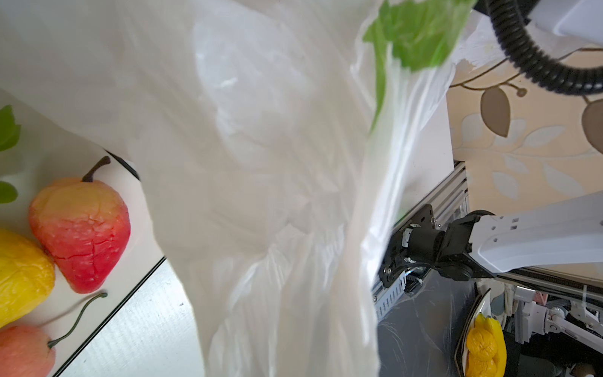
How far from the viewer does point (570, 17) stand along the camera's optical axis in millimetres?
137

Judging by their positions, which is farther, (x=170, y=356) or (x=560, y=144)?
(x=560, y=144)

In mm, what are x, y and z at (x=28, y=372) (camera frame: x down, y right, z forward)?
(104, -165, 161)

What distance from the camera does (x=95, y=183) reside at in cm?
17.1

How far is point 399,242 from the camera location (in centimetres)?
45.0

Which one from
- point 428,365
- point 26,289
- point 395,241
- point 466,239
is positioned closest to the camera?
point 26,289

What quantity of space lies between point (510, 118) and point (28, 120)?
0.750 meters

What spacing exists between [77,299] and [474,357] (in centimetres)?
79.8

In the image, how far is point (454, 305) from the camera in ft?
2.036

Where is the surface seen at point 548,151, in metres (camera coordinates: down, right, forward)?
(-0.075, 0.530, 0.507)

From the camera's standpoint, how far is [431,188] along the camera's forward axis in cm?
53.5

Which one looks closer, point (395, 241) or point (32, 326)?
point (32, 326)

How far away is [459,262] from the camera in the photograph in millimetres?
365

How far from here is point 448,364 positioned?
1.997 ft

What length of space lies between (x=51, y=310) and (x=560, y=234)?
463mm

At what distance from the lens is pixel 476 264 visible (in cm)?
34.4

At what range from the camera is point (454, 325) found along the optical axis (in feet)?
2.048

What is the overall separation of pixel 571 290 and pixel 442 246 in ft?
1.389

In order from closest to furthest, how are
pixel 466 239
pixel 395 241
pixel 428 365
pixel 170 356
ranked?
pixel 170 356 → pixel 466 239 → pixel 395 241 → pixel 428 365

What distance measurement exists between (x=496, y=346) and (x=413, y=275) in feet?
1.137

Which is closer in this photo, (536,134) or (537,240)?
(537,240)

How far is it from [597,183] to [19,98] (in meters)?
0.827

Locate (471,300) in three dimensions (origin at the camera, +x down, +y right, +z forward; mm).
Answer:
(300, 488, 684)
